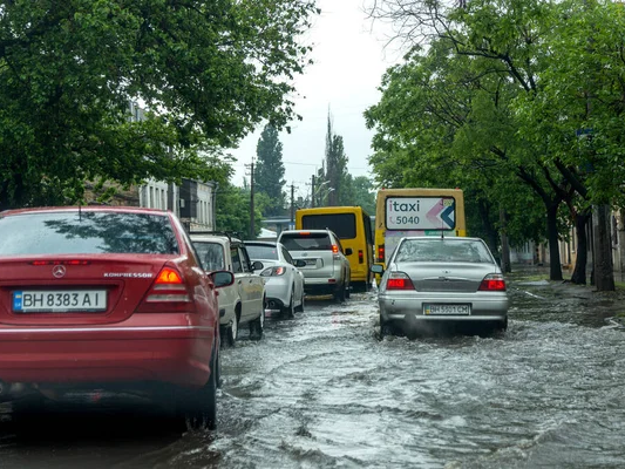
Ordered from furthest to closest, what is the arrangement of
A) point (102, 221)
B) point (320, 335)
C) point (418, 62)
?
point (418, 62) > point (320, 335) > point (102, 221)

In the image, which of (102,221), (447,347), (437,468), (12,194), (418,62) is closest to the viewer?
(437,468)

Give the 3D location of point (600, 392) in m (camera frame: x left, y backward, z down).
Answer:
(-2.37, -8.58, 1.29)

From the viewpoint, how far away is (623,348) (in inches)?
480

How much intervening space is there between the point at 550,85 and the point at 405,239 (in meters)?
8.06

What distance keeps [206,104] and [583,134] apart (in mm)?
7836

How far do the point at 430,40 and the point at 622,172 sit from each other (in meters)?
4.96

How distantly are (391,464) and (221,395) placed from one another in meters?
3.11

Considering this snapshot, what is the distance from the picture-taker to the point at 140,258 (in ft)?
20.8

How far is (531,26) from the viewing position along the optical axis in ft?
89.8

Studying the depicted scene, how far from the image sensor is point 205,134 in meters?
23.9

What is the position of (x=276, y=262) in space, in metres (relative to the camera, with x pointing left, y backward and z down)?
(0.66, -18.79, 0.50)

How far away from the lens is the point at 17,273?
6117 mm

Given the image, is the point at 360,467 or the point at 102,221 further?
the point at 102,221

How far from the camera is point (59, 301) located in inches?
241

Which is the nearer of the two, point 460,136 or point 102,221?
point 102,221

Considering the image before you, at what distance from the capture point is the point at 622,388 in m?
8.76

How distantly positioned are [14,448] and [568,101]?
689 inches

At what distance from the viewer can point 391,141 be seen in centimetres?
3976

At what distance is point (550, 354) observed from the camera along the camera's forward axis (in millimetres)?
11656

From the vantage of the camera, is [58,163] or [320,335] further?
[58,163]

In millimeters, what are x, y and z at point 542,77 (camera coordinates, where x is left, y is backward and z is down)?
(-4995, -22713, -3403)

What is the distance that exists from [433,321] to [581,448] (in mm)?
7654
